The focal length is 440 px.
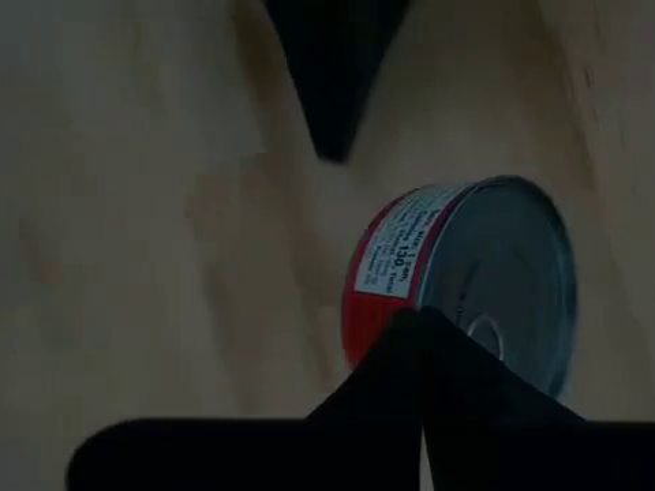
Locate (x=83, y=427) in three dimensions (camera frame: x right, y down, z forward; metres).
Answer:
(-0.116, 0.088, 0.223)

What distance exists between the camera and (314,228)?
20.3cm

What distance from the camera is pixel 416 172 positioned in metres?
0.194

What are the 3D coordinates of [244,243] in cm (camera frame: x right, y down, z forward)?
(-3.7, -0.1, 20.9)

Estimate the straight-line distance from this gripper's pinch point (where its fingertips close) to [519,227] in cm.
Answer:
5.6

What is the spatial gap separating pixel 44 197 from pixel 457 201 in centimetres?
20.6

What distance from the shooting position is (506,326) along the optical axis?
0.132 metres

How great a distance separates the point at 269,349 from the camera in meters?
0.206

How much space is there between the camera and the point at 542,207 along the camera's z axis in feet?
0.473

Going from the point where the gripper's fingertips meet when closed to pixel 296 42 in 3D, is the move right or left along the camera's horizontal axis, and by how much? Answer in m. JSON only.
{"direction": "left", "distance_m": 0.031}

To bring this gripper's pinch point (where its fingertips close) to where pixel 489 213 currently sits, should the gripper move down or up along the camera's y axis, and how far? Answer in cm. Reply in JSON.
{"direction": "up", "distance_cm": 2.9}

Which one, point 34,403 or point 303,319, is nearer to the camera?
point 303,319

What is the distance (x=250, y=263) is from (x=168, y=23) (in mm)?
122

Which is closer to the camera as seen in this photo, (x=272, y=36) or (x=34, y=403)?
(x=272, y=36)

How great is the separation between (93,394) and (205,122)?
5.56 inches

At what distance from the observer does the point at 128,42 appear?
0.223 meters

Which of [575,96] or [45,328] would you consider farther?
[45,328]

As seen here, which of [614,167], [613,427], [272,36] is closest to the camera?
[613,427]

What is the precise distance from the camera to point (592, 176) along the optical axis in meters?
0.179

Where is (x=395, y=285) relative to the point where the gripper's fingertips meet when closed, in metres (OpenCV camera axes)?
(-0.004, -0.009, 0.007)

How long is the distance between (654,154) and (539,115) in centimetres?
5.1

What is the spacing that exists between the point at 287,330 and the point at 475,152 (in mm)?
116

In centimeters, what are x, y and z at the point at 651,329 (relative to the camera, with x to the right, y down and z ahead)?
(13.7, 3.6, 17.3)

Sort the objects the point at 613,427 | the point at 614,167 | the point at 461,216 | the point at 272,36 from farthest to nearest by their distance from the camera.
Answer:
1. the point at 272,36
2. the point at 614,167
3. the point at 461,216
4. the point at 613,427

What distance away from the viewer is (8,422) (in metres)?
0.232

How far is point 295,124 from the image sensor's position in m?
0.206

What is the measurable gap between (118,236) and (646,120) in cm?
24.5
